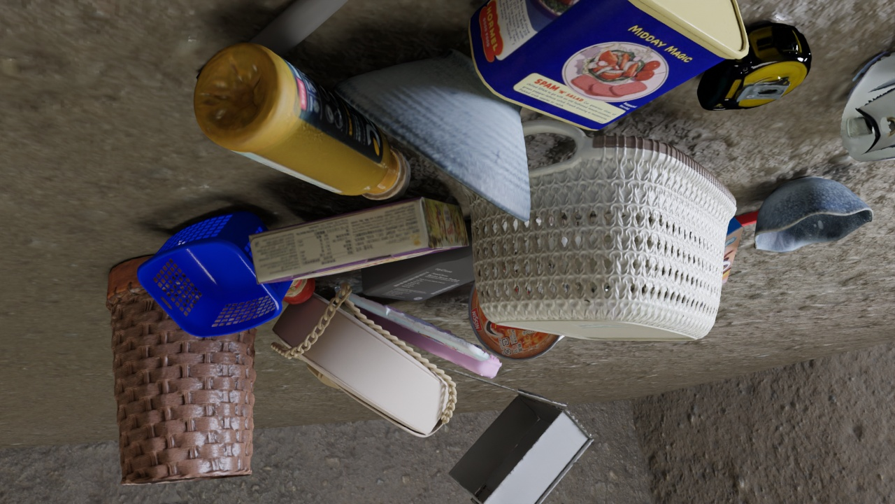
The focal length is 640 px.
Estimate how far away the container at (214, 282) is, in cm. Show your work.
Endpoints: (141, 285), (266, 227)
True size ≈ 12.1 cm
Apparent size = √((266 - 141)² + (285 - 227)²) = 138 px
Depth = focal length · true size / apparent size = 640 · 12.1 / 138 = 56.1 cm
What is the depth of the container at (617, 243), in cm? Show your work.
Endpoints: (467, 205), (735, 205)
True size ≈ 22.6 cm
Apparent size = 735 - 467 = 268 px
Depth = focal length · true size / apparent size = 640 · 22.6 / 268 = 54.0 cm
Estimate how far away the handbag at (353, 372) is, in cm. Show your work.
Endpoints: (286, 310), (452, 415)
True size ≈ 23.4 cm
Apparent size = √((452 - 286)² + (415 - 310)²) = 196 px
Depth = focal length · true size / apparent size = 640 · 23.4 / 196 = 76.4 cm
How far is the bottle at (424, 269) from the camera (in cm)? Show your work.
Endpoints: (362, 290), (473, 267)
True size ≈ 11.6 cm
Apparent size = √((473 - 362)² + (290 - 267)²) = 113 px
Depth = focal length · true size / apparent size = 640 · 11.6 / 113 = 65.7 cm
